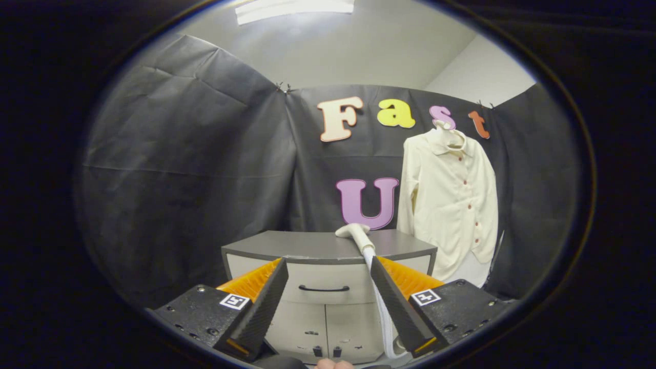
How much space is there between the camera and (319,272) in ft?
1.054

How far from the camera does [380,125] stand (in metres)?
0.886

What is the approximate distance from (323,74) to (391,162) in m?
2.068

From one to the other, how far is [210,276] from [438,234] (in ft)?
2.601

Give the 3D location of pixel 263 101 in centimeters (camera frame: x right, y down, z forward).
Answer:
(-36.4, -54.4, 71.7)

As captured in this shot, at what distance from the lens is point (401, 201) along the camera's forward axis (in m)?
0.568

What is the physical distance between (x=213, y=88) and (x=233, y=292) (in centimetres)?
73.2

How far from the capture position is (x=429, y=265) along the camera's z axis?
0.309 meters

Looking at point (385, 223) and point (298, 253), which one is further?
point (385, 223)

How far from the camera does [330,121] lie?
90.2 centimetres

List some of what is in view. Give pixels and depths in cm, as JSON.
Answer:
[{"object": "hanging shirt", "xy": [451, 200], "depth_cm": 46.9}]

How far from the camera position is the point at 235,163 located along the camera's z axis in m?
0.565

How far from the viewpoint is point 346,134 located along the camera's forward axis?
88.9cm

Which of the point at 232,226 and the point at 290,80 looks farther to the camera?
the point at 290,80

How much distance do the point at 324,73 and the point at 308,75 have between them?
0.735 ft

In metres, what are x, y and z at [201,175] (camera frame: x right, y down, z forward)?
(-0.424, -0.060, 0.422)

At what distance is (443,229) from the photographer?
445mm

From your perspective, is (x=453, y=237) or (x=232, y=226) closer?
(x=453, y=237)
